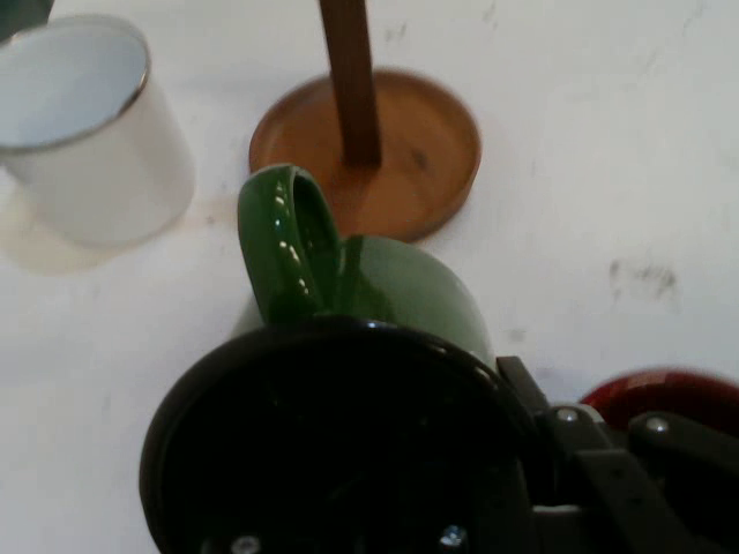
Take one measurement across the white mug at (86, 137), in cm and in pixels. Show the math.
Physical size ~ 12.8 cm
Edge pixels: (43, 27), (127, 241)
Size in pixels = sqrt((127 - 43)**2 + (241 - 27)**2) = 230 px
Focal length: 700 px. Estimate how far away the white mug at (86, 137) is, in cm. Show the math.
Depth = focal length * physical size / size in pixels = 700 * 12.8 / 230 = 39.0 cm
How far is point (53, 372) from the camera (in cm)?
39.6
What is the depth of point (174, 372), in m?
0.388
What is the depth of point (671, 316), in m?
0.369
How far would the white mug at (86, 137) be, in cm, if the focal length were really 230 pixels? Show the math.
Depth = focal length * physical size / size in pixels = 230 * 12.8 / 230 = 12.8 cm
